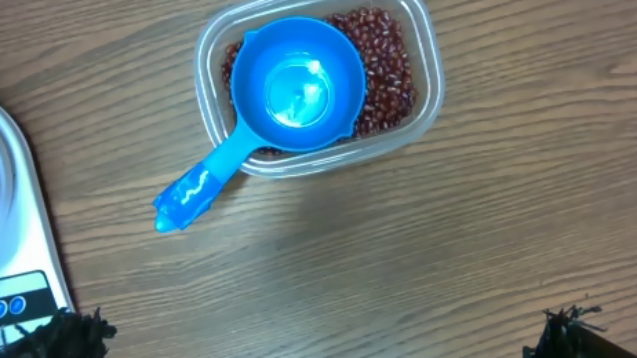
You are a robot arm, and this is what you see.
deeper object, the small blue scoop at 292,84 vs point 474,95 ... Point 474,95
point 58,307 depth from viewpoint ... 35.0 cm
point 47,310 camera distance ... 35.0 cm
